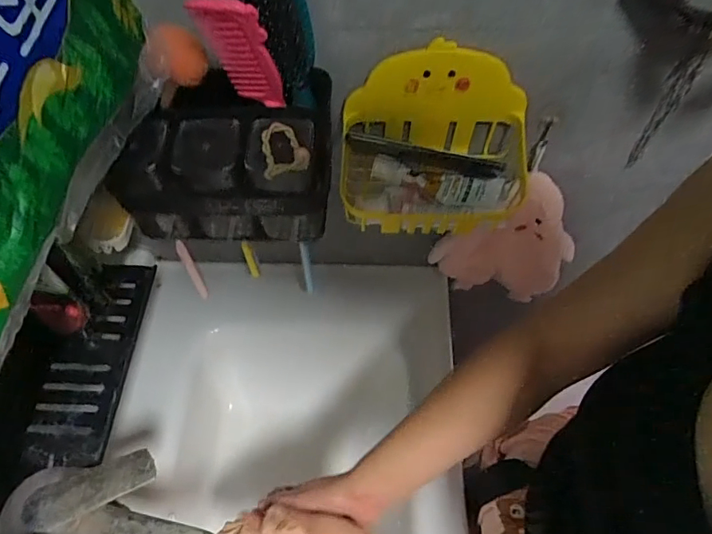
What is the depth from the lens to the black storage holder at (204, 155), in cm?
50.5
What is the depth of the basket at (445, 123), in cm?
49.7
